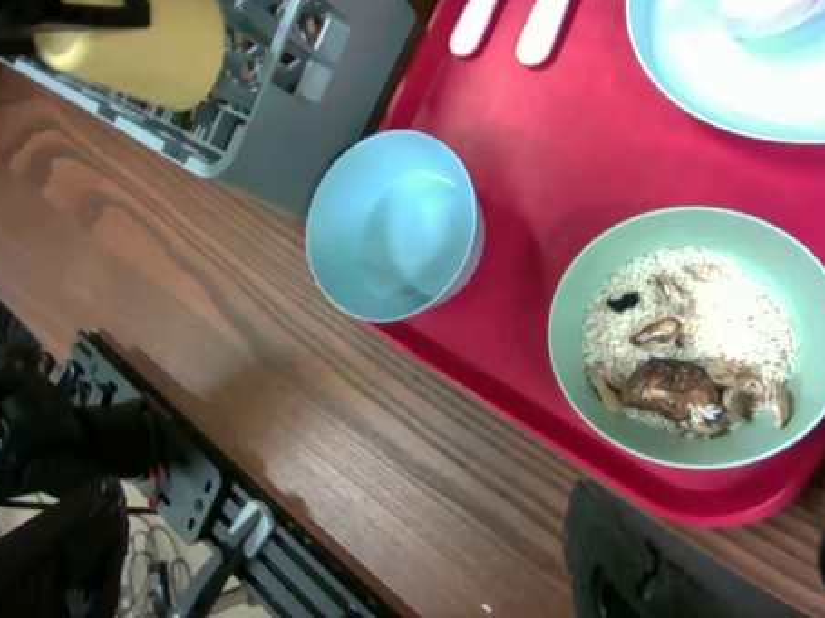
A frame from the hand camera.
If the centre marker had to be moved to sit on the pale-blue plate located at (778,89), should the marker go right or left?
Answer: Right.
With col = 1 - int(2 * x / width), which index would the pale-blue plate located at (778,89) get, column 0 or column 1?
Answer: Column 0.
